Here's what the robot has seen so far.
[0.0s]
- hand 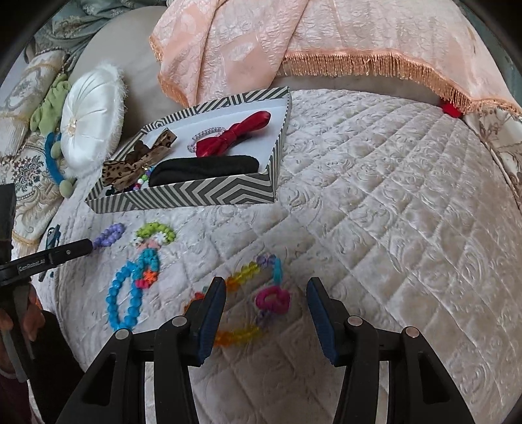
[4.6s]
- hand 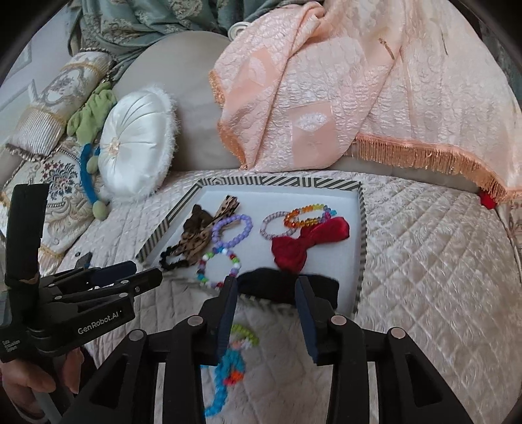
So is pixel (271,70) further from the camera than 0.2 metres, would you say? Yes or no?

Yes.

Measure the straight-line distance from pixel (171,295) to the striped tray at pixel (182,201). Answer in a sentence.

The Euclidean distance from pixel (171,295) to the striped tray at pixel (182,201) measures 0.192 metres.

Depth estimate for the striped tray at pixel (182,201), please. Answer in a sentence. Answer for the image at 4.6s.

The camera is separated from the striped tray at pixel (182,201) by 0.378 metres.

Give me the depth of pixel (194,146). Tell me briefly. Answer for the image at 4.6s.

Along the camera's viewing axis, pixel (194,146) is 0.554 metres out.

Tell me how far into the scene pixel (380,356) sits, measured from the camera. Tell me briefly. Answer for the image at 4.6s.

The range from the camera to pixel (380,356) is 0.061 metres.

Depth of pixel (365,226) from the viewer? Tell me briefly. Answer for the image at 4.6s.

The depth at pixel (365,226) is 0.235 metres.

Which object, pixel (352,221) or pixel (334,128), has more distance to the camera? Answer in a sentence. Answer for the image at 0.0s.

Of pixel (352,221) and pixel (334,128), the one with the larger depth is pixel (334,128).

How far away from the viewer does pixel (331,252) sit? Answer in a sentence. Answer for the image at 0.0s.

Relative to the camera, pixel (331,252) sits at a depth of 0.137 metres.

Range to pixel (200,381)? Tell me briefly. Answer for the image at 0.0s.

The z-distance from the camera to pixel (200,381) is 0.102 metres.

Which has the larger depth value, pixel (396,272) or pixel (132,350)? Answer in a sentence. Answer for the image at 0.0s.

From the camera's viewpoint, the farther of pixel (396,272) and pixel (132,350) is pixel (396,272).

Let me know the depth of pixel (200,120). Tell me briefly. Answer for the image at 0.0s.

Looking through the camera, pixel (200,120) is about 0.336 metres away.

